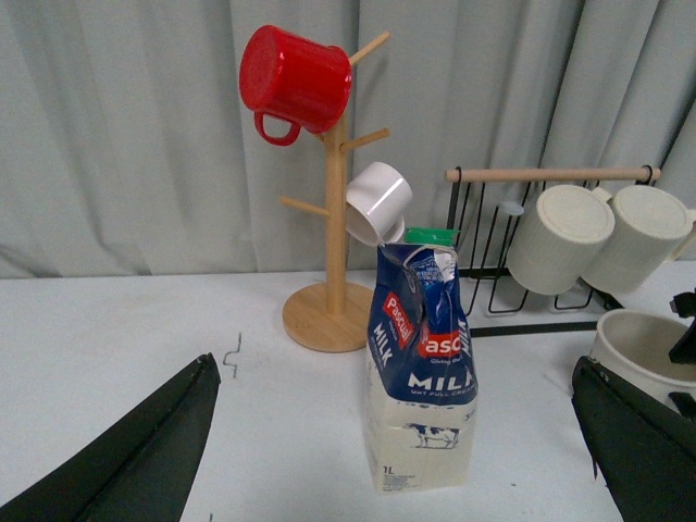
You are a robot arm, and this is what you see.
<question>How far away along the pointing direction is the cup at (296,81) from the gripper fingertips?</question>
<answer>28.5 cm</answer>
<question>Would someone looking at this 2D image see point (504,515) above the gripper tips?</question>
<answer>no</answer>
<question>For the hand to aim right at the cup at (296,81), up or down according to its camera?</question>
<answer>up</answer>
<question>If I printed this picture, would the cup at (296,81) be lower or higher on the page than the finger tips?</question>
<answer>higher</answer>
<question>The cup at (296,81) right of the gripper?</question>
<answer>no</answer>
